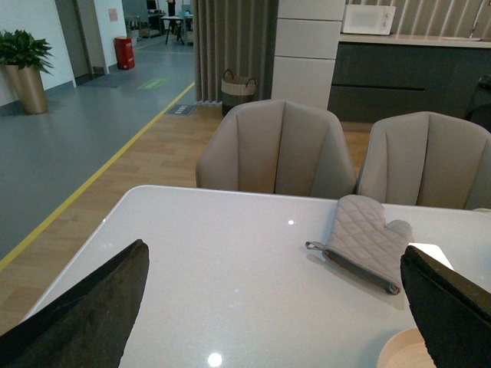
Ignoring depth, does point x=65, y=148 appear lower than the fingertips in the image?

no

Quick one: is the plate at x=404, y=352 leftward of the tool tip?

no

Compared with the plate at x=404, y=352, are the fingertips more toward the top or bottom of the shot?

top

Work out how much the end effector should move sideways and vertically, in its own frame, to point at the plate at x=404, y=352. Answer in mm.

right by 211 millimetres, down by 336 millimetres

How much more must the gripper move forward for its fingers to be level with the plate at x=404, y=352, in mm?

171 millimetres

